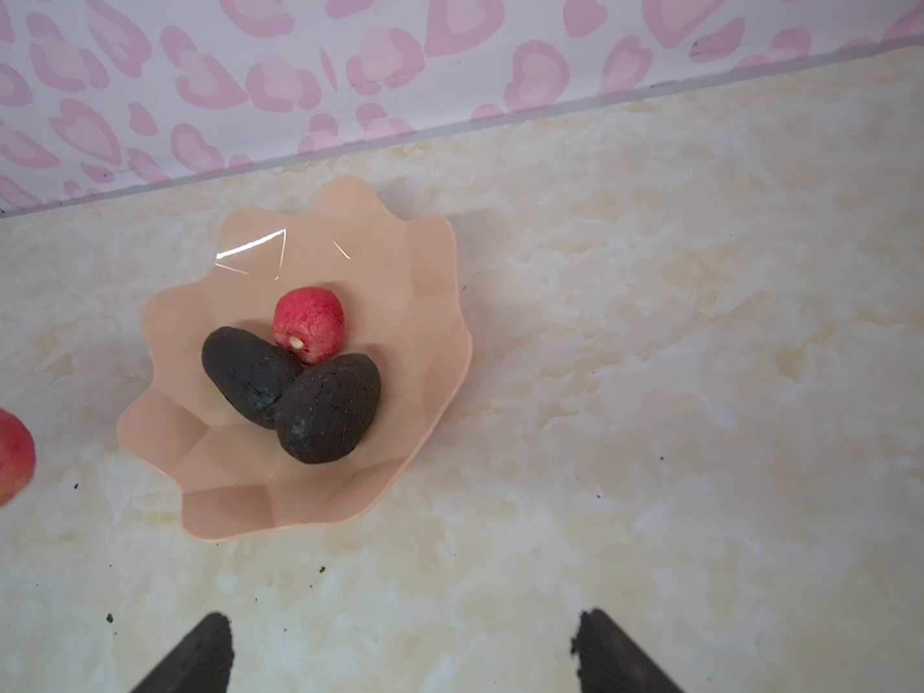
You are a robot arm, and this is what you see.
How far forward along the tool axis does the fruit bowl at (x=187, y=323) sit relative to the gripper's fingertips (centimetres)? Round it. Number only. 26
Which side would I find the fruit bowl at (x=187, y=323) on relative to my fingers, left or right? left
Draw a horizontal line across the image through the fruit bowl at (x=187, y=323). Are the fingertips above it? no
